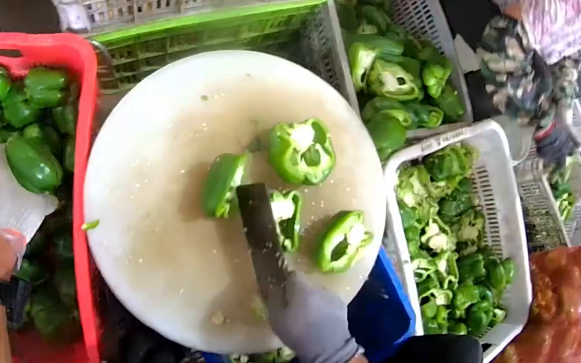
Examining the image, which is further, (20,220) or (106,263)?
(106,263)

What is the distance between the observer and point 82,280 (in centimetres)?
41.3

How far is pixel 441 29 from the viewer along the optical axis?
72.2cm

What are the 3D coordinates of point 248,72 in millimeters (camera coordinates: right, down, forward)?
(-68, -175, 526)

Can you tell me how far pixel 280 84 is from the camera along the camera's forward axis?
53.9 centimetres

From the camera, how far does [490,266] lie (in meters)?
0.821

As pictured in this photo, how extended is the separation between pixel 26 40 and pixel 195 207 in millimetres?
394

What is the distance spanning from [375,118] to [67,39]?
55.1 centimetres

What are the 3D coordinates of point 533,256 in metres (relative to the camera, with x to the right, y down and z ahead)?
(0.784, 0.279, 0.879)

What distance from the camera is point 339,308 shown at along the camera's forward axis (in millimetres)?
405

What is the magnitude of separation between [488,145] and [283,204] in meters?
0.608

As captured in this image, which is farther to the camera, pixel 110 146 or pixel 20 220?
pixel 110 146

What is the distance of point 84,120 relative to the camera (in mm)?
428

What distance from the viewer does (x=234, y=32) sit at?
650mm

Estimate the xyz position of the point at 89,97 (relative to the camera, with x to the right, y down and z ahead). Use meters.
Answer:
(-0.298, -0.116, 0.431)

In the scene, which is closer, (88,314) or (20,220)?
(20,220)

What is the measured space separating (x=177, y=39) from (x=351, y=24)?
1.578 ft

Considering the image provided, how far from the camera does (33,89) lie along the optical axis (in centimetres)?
46.8

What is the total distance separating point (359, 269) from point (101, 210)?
408 mm

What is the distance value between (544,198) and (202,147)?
1.013 m

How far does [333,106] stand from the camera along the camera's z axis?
558mm
